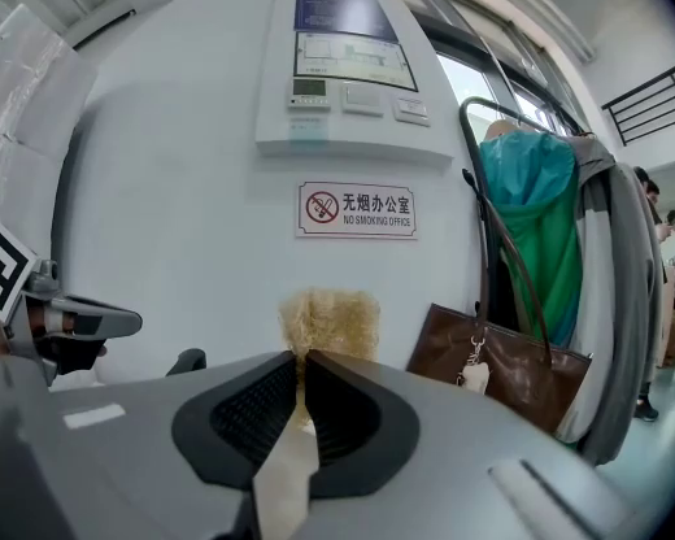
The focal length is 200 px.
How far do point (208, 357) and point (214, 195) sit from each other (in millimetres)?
334

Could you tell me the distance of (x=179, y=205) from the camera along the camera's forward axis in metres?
0.31

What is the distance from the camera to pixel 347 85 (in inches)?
12.83

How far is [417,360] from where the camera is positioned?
0.39m

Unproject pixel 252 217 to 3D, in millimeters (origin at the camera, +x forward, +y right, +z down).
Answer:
(345, -162, -101)

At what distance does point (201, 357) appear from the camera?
0.24 metres

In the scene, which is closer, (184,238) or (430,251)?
(184,238)

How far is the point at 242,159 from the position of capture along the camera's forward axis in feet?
1.10

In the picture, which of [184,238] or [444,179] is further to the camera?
[444,179]

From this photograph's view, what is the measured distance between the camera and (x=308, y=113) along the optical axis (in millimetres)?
314

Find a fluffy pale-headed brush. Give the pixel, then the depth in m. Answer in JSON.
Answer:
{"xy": [327, 321], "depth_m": 0.120}

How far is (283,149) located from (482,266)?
484 millimetres

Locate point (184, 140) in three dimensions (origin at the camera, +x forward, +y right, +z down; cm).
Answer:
(30.0, -32.8, -28.7)

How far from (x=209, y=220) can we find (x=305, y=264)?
212 millimetres

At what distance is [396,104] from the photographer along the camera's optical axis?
348mm

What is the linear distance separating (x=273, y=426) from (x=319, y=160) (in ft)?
1.37

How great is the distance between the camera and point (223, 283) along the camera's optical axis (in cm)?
33.6
